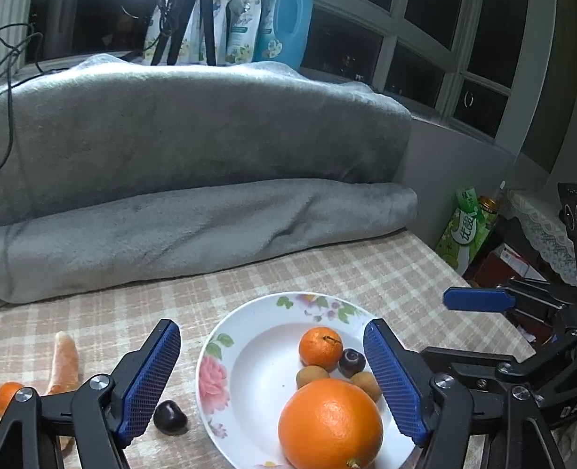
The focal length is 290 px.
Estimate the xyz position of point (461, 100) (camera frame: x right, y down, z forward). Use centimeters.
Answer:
(120.3, -92.7, 158.2)

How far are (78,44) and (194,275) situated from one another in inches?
38.08

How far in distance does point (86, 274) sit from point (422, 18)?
1.833 metres

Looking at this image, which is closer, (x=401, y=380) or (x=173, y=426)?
(x=401, y=380)

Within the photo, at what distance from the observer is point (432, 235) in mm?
720

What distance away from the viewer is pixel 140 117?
0.749 ft

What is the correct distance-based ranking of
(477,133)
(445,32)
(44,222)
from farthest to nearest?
(477,133) → (445,32) → (44,222)

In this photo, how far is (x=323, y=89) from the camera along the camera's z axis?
0.321 metres

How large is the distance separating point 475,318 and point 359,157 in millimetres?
283

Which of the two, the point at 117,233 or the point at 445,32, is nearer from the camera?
the point at 117,233

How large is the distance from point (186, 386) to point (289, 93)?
30.3cm

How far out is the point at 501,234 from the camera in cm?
78.5

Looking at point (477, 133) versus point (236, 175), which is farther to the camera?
point (477, 133)

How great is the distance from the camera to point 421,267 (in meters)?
0.401

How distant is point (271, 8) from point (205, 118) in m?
0.478

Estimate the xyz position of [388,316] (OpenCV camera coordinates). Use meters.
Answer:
(0.114, 0.091, 0.305)

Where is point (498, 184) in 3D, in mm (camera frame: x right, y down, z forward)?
(768, -188, 846)

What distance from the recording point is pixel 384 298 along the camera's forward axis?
33.0cm

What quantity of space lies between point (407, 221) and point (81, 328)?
47.1 centimetres

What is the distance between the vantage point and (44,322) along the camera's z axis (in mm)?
189

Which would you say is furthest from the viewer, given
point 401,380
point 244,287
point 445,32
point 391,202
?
point 445,32

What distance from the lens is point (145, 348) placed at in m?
0.088

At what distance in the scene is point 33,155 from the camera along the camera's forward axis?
7.13 inches
